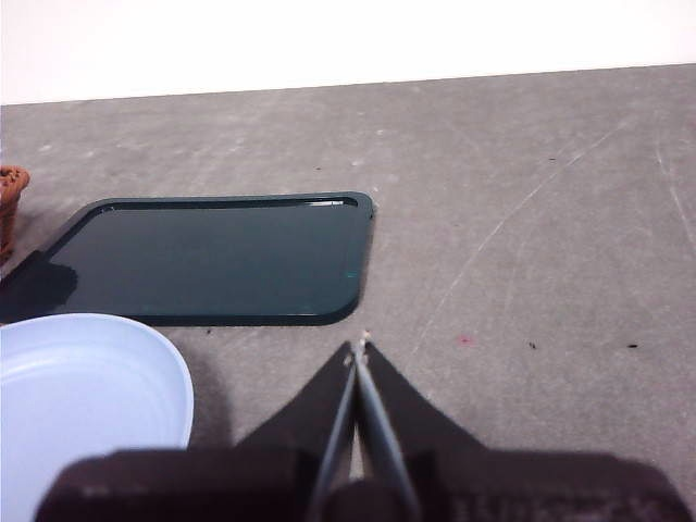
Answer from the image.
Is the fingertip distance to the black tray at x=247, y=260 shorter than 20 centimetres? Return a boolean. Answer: false
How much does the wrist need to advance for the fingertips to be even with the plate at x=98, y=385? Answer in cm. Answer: Around 14.0 centimetres to go.
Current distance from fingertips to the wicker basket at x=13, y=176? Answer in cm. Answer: Close to 39.5 centimetres.
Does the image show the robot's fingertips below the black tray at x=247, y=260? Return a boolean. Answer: True.
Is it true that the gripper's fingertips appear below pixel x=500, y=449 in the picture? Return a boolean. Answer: False.
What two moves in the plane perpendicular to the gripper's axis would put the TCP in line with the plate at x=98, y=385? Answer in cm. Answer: The in-plane displacement from the gripper axis to the plate at x=98, y=385 amounts to 15.2 centimetres to the left and 10.2 centimetres down.
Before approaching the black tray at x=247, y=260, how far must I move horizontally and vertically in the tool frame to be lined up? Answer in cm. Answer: Shift 8.4 centimetres to the left and 6.3 centimetres down.
